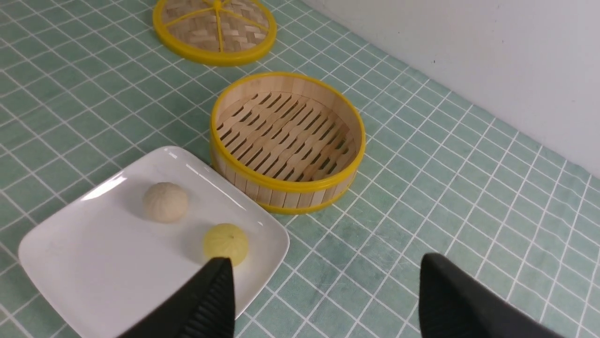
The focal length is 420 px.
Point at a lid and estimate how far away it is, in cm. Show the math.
Location: (217, 32)
Endpoints: (157, 33), (275, 33)
Size in the image = 275 - 157 = 118 px
True size ≈ 21.4 cm
Depth = focal length * true size / size in the image = 420 * 21.4 / 118 = 76.2 cm
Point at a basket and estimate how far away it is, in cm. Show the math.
Location: (288, 128)
Endpoints: (224, 91), (349, 186)
Size in the image = sqrt((349 - 224)^2 + (186 - 91)^2) = 157 px
True size ≈ 22.8 cm
Depth = focal length * true size / size in the image = 420 * 22.8 / 157 = 61.0 cm
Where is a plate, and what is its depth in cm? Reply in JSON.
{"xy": [109, 261], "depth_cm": 49.6}
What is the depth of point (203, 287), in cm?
9.6
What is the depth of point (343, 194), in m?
0.631
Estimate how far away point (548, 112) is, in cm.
76.2
